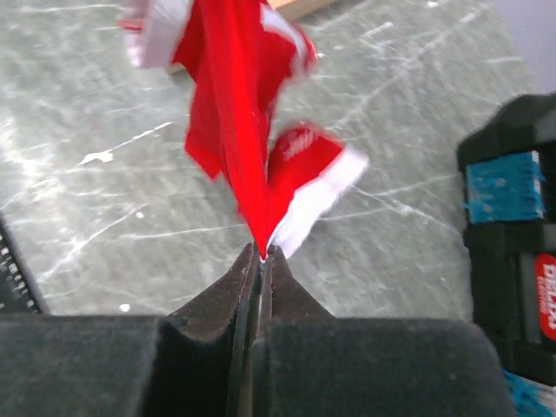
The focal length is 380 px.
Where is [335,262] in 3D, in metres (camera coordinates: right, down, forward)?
(0.072, 0.067, 0.470)

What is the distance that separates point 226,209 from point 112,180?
0.448 ft

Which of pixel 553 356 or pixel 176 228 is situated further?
pixel 176 228

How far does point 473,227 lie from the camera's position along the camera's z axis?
0.43 meters

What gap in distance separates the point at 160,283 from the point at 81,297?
87 millimetres

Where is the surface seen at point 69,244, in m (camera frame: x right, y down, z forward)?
(-0.237, 0.041, 0.425)

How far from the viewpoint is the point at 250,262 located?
4.75 inches

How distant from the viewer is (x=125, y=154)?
1.457 ft

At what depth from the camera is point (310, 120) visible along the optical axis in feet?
1.58

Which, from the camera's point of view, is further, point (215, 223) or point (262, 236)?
point (215, 223)

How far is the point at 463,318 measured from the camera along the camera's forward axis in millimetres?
489

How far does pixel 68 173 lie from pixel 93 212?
0.05 m

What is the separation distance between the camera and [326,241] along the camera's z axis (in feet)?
1.54

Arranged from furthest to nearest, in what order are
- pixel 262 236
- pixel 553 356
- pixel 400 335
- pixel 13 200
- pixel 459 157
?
pixel 459 157
pixel 13 200
pixel 553 356
pixel 262 236
pixel 400 335

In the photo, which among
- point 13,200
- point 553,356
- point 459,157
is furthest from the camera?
point 459,157

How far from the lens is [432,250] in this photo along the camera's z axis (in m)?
0.49

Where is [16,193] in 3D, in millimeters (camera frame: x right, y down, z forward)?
(-295, -17, 422)

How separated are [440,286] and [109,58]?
0.50m

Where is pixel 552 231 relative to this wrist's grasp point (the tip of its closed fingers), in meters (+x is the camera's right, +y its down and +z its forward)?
(0.257, 0.003, 0.193)

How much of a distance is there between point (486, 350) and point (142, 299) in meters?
0.45

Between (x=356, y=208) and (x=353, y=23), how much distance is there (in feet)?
0.82

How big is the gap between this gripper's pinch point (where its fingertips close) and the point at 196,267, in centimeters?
31.3

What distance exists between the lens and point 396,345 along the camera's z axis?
3.2 centimetres

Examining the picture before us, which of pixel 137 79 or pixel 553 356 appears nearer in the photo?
pixel 553 356

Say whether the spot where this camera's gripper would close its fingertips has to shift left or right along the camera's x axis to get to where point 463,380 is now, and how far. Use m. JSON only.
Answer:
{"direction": "right", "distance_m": 0.021}

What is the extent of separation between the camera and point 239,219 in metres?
0.46

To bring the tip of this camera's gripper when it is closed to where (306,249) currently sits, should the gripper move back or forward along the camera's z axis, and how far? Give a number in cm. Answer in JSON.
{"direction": "forward", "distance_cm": 31.7}
